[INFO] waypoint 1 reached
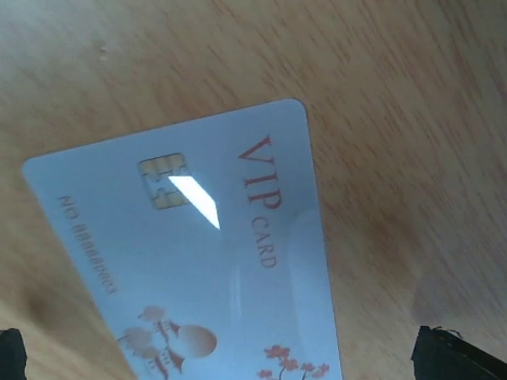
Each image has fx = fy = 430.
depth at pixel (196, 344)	10.5 centimeters.
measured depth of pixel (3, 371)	8.1 centimeters.
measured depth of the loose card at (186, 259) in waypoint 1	9.1 centimeters.
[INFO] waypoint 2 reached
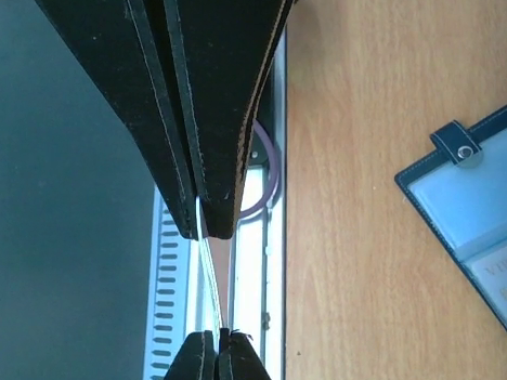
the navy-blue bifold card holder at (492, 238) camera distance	31.8 centimeters.
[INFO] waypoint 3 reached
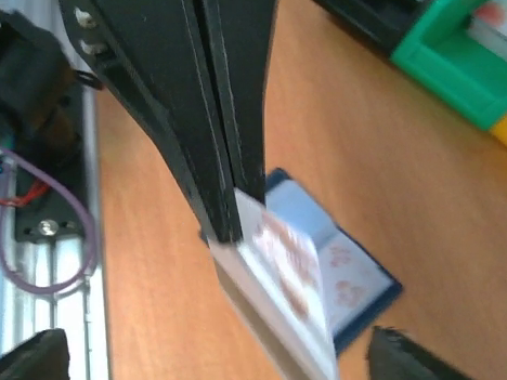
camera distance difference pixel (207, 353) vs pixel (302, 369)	25.4 centimeters.
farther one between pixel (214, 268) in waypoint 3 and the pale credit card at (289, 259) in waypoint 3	Pixel (214, 268) in waypoint 3.
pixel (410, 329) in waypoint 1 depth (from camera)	10.7 centimeters.
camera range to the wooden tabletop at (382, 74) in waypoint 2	38.3 centimeters.
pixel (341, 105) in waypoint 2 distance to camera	38.8 centimeters.
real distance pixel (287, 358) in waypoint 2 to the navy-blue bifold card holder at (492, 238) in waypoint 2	17.8 centimeters.
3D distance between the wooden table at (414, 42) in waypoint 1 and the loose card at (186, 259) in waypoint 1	5.9 centimeters.
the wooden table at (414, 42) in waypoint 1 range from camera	7.1 centimeters.
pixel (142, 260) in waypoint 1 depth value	9.0 centimeters.
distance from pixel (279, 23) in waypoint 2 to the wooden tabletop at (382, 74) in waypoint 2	34.0 centimeters.
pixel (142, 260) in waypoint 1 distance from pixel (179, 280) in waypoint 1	1.0 centimeters.
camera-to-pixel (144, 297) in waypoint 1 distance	9.6 centimeters.
